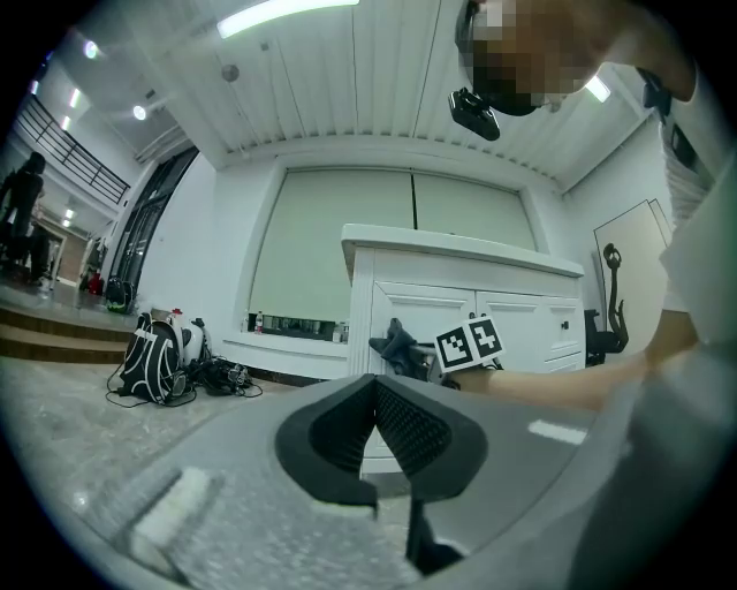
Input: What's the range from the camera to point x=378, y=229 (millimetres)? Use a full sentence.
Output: In this image, the depth of point x=378, y=229 is roughly 419 mm.
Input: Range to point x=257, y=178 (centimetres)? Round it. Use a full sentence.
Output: Point x=257, y=178 appears at a camera distance of 176 cm.
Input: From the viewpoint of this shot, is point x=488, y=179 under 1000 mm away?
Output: no
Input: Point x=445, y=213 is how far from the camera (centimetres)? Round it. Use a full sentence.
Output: Point x=445, y=213 is at a depth of 180 cm.
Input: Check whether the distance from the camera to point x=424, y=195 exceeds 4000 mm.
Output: no
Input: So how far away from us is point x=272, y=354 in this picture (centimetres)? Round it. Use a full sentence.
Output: Point x=272, y=354 has a depth from the camera of 134 cm.
